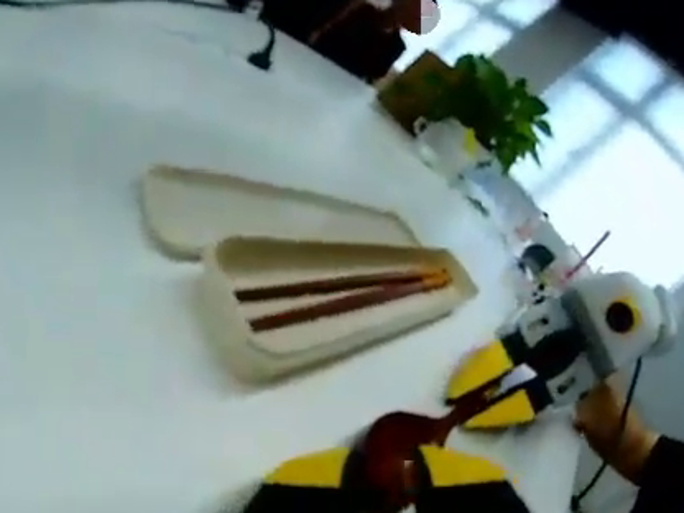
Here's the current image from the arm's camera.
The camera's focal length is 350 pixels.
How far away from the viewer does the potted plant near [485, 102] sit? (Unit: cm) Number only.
82.3
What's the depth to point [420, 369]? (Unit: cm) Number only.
19.4
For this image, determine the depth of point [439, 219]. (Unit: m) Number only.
0.488
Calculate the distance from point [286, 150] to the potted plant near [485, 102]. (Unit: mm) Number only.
767
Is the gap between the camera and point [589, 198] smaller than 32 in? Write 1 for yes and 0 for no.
0
